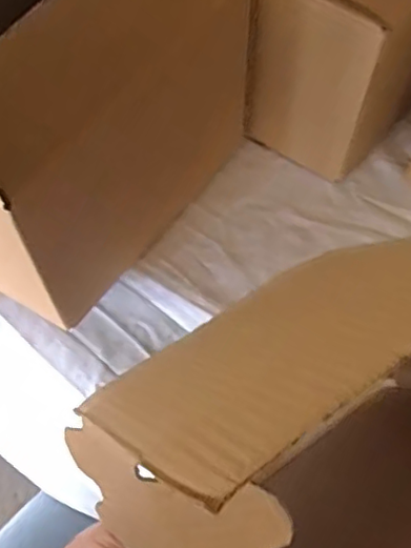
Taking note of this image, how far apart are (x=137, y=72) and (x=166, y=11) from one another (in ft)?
0.120

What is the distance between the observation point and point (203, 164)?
0.534m

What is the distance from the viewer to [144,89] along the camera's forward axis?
1.355ft

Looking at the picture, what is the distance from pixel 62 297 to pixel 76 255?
35 millimetres

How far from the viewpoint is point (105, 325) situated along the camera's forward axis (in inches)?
19.87

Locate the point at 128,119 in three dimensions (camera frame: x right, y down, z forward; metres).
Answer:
(-0.048, -0.094, 0.417)

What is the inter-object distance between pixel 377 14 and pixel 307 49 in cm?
5.7

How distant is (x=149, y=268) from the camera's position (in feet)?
1.705

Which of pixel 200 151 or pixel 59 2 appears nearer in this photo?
pixel 59 2

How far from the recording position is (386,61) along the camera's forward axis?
463 mm

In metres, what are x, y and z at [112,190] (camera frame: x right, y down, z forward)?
(-0.062, -0.054, 0.443)

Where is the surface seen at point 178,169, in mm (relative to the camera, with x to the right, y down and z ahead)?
(-21, -75, 496)

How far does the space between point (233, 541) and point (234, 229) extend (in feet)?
1.145

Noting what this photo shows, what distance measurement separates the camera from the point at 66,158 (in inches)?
15.31

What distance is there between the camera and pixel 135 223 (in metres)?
0.487

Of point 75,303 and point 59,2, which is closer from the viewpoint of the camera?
point 59,2

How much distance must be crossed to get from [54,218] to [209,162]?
17.4 cm

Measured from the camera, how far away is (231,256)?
532 millimetres

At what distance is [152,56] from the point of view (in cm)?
40.5

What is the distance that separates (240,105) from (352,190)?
0.388 feet
